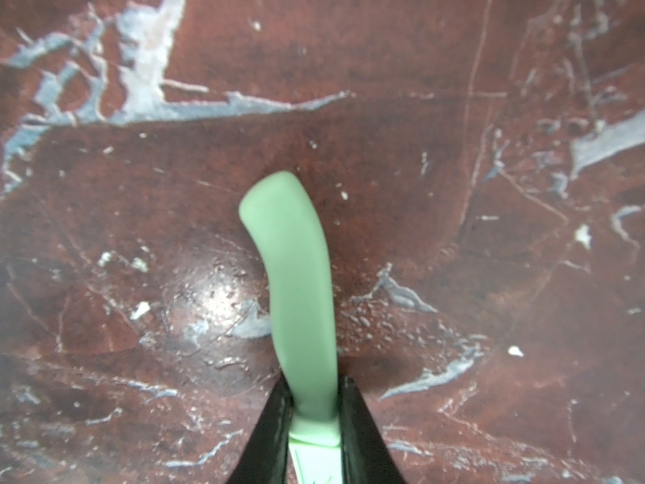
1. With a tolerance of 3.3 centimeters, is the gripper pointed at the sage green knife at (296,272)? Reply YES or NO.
NO
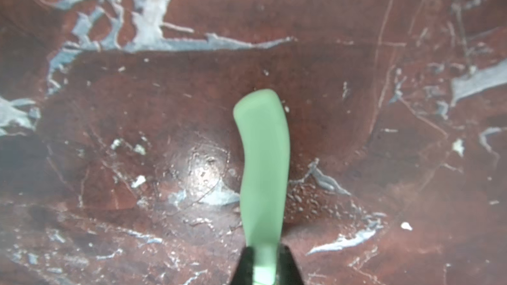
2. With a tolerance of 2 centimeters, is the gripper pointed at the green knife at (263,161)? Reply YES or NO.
NO
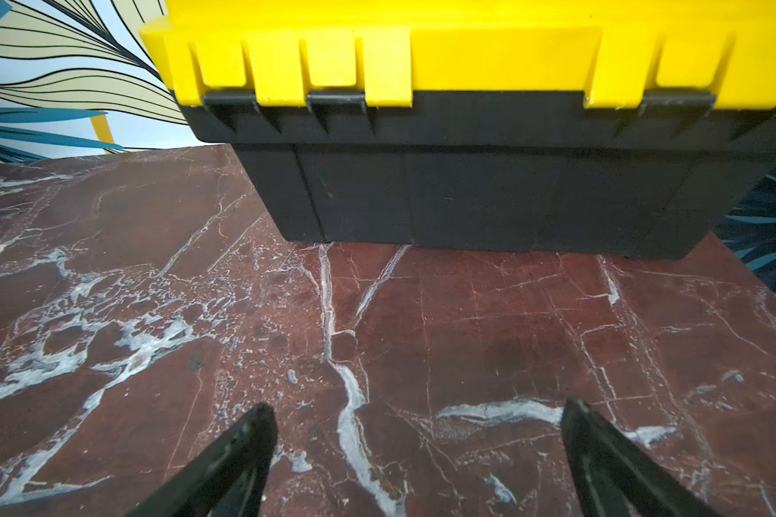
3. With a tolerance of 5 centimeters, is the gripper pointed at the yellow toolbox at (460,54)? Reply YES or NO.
NO
